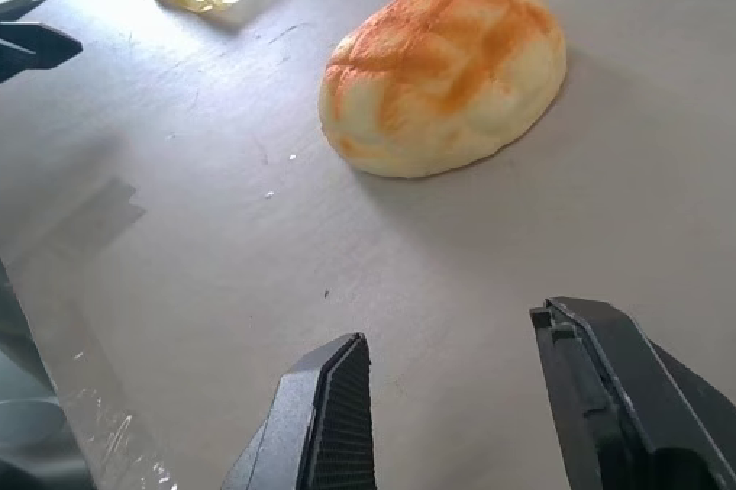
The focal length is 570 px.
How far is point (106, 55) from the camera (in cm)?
41.7
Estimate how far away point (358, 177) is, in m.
0.213
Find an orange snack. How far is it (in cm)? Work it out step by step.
Location: (444, 74)
Edges: (337, 152), (546, 6)
Size in the image = sqrt((546 - 337)**2 + (152 - 6)**2) = 255 px
Actual size ~ 8.4 cm
Depth = focal length * actual size / size in the image = 570 * 8.4 / 255 = 18.8 cm
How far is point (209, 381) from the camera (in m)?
0.190
